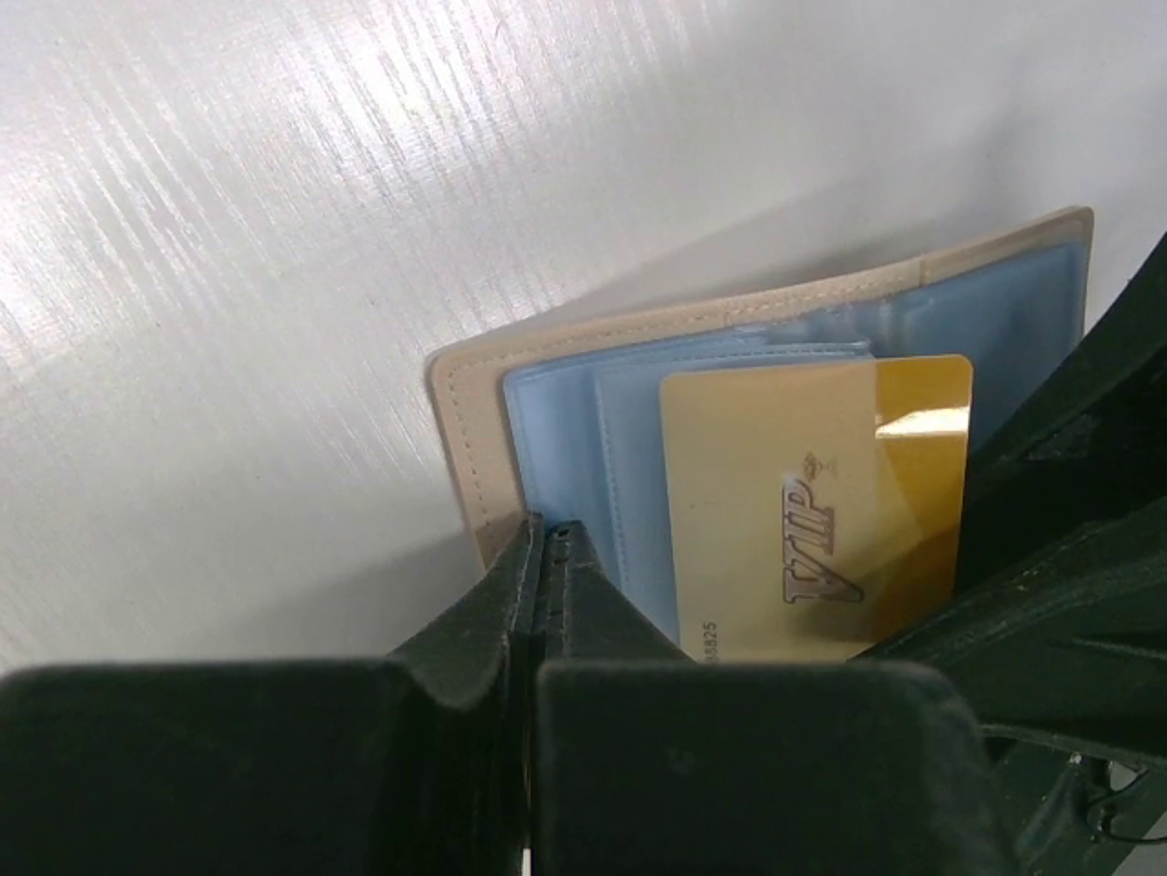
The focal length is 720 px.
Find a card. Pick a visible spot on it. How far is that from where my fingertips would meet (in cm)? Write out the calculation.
Where the fingertips would meet: pixel (557, 537), depth ≈ 14.9 cm
Card: pixel (815, 475), depth ≈ 13.0 cm
Forward = object depth - fingertip depth = 13.0 - 14.9 = -1.9 cm
Right of the fingertips ≈ 4.8 cm
Down from the fingertips ≈ -1.4 cm
Distance = sqrt(forward^2 + right^2 + down^2) = sqrt((-1.9)^2 + 4.8^2 + (-1.4)^2) = 5.3 cm
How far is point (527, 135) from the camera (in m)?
0.136
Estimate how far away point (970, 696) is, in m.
0.122
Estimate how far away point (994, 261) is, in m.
0.138
